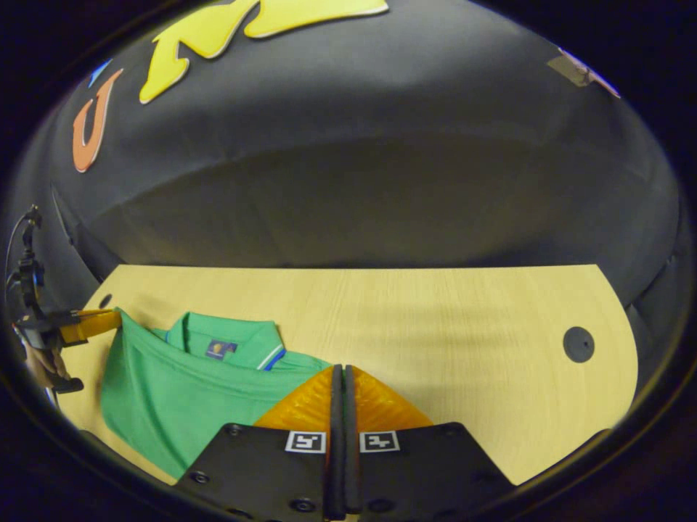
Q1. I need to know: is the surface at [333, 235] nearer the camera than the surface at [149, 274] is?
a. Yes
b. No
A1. a.

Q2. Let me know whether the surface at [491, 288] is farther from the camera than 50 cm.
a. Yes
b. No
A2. b.

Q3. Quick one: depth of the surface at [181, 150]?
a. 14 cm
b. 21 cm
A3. b.

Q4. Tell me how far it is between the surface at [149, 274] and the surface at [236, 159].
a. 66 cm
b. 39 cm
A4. b.

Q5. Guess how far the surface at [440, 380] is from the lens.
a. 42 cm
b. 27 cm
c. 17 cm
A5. c.

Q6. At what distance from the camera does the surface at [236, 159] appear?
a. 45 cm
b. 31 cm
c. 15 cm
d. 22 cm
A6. d.

